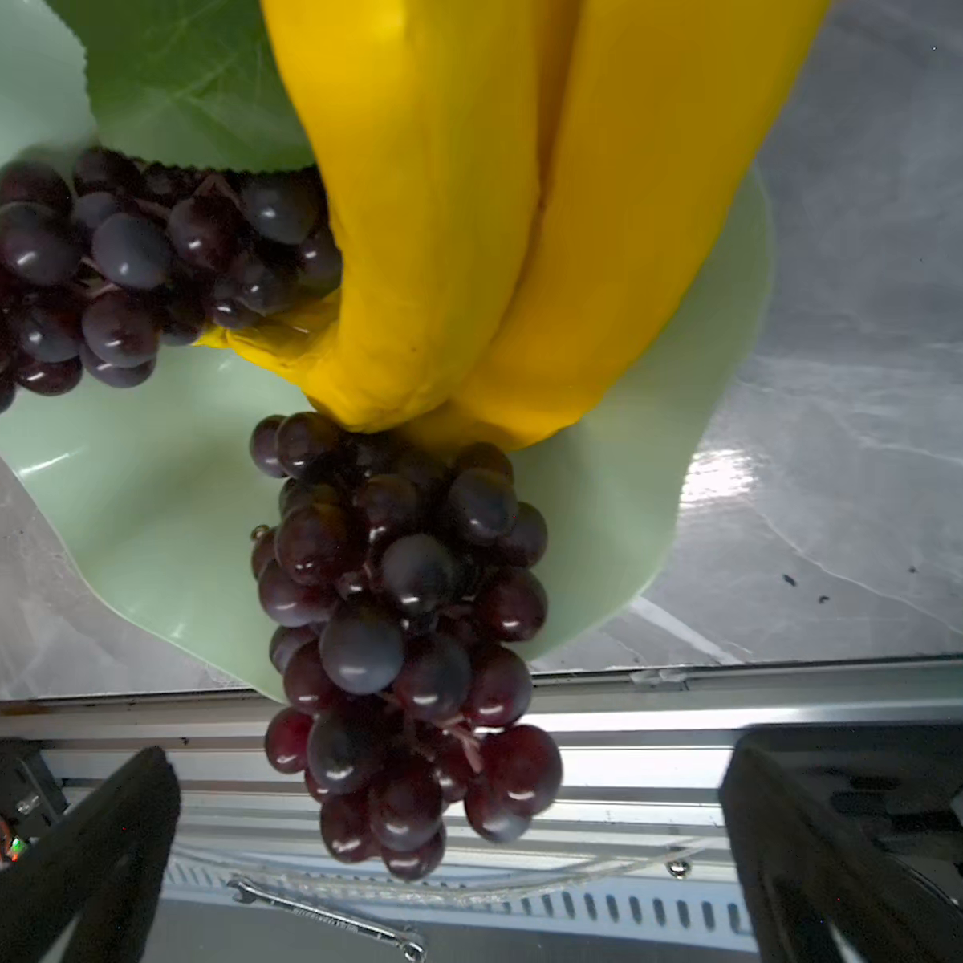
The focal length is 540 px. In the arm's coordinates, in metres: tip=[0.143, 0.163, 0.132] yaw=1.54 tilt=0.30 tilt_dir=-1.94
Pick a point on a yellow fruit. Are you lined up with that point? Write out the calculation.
Yellow fruit: pixel (680, 78)
Spot straight below the gripper: (496, 626)
Gap right in the image: about 0.025 m
Gap up in the image: about 0.100 m
Image right, in the arm's axes = (cos(yaw), sin(yaw)) = (cos(1.54), sin(1.54)) = (0.031, 1.000)
Image up, in the arm's axes = (-sin(yaw), cos(yaw)) = (-1.000, 0.031)
Move = gap right * image right + gap up * image up = 0.025 * (0.031, 1.000) + 0.100 * (-1.000, 0.031) = (-0.099, 0.028) m
Goal = tip + move = (0.143, 0.163) + (-0.099, 0.028) = (0.044, 0.191) m
Length of the move = sqrt((-0.099)^2 + 0.028^2) = 0.103 m
Lined up (within 0.02 m)? 0.103 >= 0.02, so no
